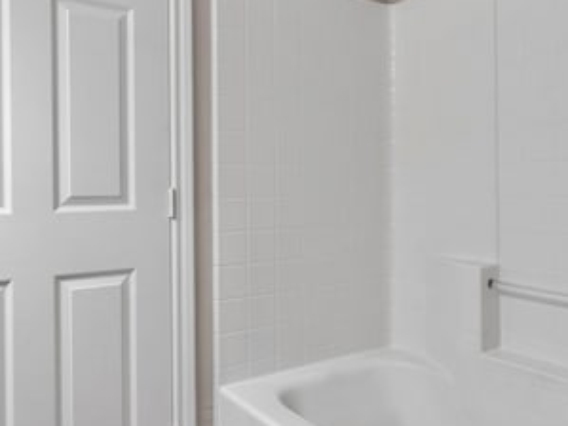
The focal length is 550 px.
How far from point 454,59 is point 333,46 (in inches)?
18.1

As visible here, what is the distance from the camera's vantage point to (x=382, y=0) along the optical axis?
227cm

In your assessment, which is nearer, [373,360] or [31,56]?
[31,56]

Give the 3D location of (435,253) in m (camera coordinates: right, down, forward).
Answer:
(0.59, 0.15, 2.05)

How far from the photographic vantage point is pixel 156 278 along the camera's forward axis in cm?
177

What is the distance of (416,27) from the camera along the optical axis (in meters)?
2.09

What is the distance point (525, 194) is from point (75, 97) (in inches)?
55.7

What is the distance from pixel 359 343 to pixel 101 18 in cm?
147

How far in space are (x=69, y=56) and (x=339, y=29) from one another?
0.98 meters

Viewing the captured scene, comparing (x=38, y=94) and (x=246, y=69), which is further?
(x=246, y=69)

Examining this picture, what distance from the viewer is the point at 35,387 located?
161 centimetres

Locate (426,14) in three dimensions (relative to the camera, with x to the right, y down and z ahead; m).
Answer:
(0.55, -0.77, 2.04)

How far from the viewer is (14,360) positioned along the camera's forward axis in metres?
1.58

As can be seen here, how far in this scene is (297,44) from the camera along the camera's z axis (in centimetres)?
197

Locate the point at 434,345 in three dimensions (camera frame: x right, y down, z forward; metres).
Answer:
(0.57, 0.49, 2.04)

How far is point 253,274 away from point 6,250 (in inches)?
29.2

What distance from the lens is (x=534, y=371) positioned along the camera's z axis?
5.37 feet

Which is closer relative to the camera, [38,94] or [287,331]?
[38,94]

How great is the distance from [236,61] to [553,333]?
4.46ft

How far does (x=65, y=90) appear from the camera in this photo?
1610 millimetres

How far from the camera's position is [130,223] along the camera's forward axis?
1717 mm
